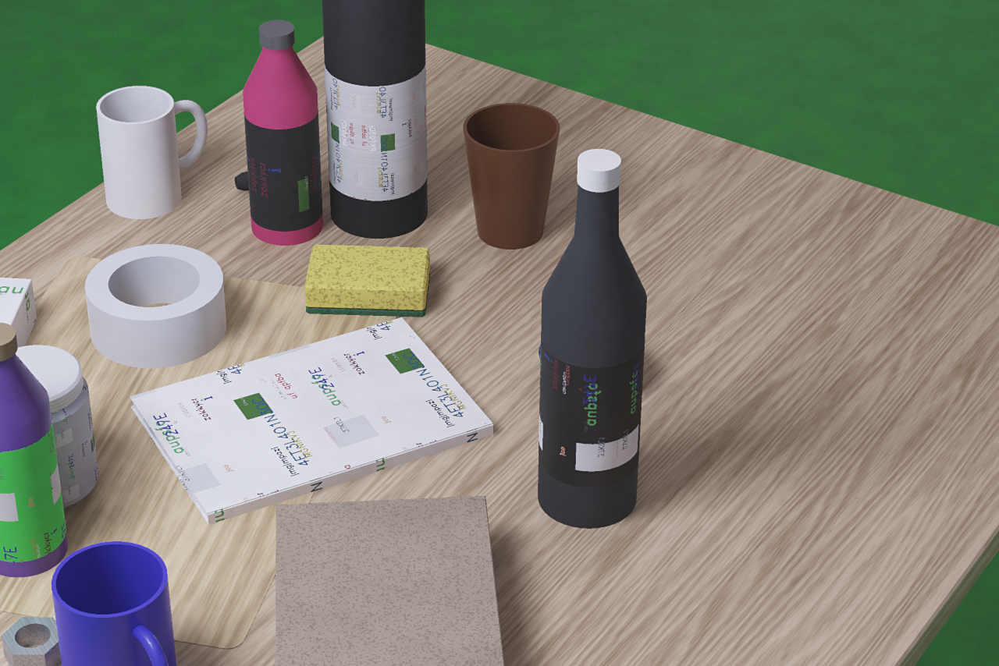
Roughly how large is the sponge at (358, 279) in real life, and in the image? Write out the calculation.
Physical span ≈ 10.4 cm
Opposite edges: (306, 278), (429, 282)
Span in pixels = √((429 − 306)² + (282 − 278)²) = 123 px
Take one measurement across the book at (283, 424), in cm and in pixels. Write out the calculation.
Physical span ≈ 24.5 cm
Opposite edges: (167, 461), (448, 372)
Span in pixels = √((448 − 167)² + (461 − 372)²) = 295 px
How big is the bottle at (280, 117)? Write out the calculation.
Physical span ≈ 20.6 cm
Opposite edges: (276, 20), (287, 245)
Span in pixels = √((287 − 276)² + (245 − 20)²) = 225 px
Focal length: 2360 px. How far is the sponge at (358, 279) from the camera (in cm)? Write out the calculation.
Distance from the camera = focal length × physical span / span in pixels = 2360 × 10.4 / 123 = 199.5 cm
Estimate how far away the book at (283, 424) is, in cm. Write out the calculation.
Distance from the camera = focal length × physical span / span in pixels = 2360 × 24.5 / 295 = 196.0 cm
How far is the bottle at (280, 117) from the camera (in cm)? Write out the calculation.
Distance from the camera = focal length × physical span / span in pixels = 2360 × 20.6 / 225 = 216.1 cm
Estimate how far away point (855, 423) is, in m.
1.885
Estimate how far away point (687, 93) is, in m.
3.544
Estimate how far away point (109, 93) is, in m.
2.111
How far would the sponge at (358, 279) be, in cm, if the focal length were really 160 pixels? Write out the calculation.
Distance from the camera = focal length × physical span / span in pixels = 160 × 10.4 / 123 = 13.5 cm
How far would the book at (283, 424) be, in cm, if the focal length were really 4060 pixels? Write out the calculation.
Distance from the camera = focal length × physical span / span in pixels = 4060 × 24.5 / 295 = 337.2 cm
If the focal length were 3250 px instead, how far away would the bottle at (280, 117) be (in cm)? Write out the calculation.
Distance from the camera = focal length × physical span / span in pixels = 3250 × 20.6 / 225 = 297.6 cm
